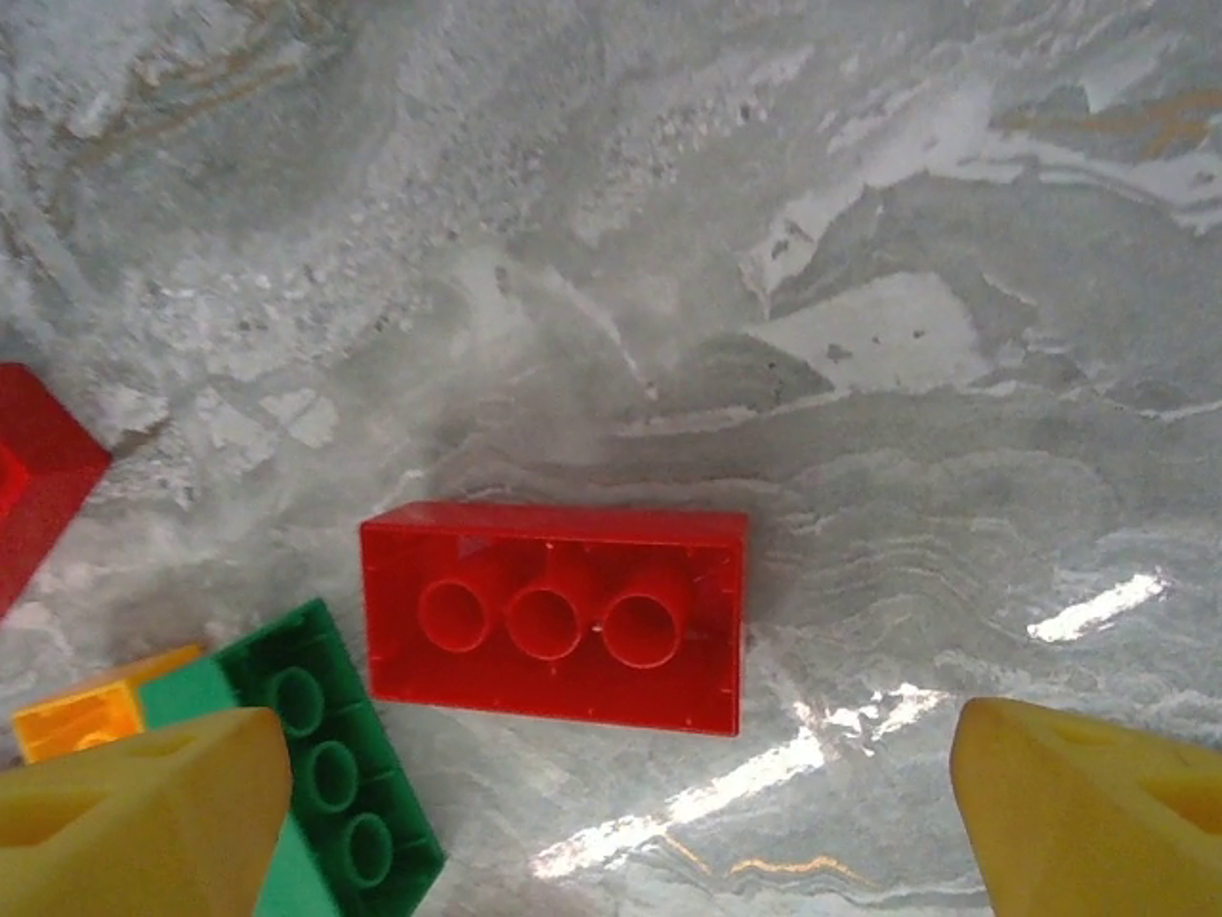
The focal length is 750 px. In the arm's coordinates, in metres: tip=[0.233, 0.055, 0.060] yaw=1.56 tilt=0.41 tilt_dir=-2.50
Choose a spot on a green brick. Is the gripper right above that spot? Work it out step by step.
Green brick: at (358, 854)
Where the gripper would land: (665, 658)
Offset right in the picture ≈ -0.061 m
Offset up in the picture ≈ -0.045 m
Picture right, in the arm's axes = (cos(yaw), sin(yaw)) = (cos(1.56), sin(1.56)) = (0.011, 1.000)
Picture up, in the arm's axes = (-sin(yaw), cos(yaw)) = (-1.000, 0.011)
Move = offset right × picture right + offset up × picture up = -0.061 × (0.011, 1.000) + (-0.045) × (-1.000, 0.011) = (0.044, -0.061) m
Target = tip + move = (0.233, 0.055) + (0.044, -0.061) = (0.277, -0.006) m
Length of the move = √(0.044² + (-0.061)²) = 0.075 m
Lined up (within 0.02 m)? 0.075 ≥ 0.02, so no
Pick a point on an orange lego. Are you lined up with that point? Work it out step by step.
Orange lego: at (100, 711)
Where the gripper would land: (665, 658)
Offset right in the picture ≈ -0.115 m
Offset up in the picture ≈ -0.019 m
Picture right, in the arm's axes = (cos(yaw), sin(yaw)) = (cos(1.56), sin(1.56)) = (0.011, 1.000)
Picture up, in the arm's axes = (-sin(yaw), cos(yaw)) = (-1.000, 0.011)
Move = offset right × picture right + offset up × picture up = -0.115 × (0.011, 1.000) + (-0.019) × (-1.000, 0.011) = (0.018, -0.115) m
Target = tip + move = (0.233, 0.055) + (0.018, -0.115) = (0.251, -0.060) m
Length of the move = √(0.018² + (-0.115)²) = 0.116 m
Lined up (within 0.02 m)? 0.116 ≥ 0.02, so no
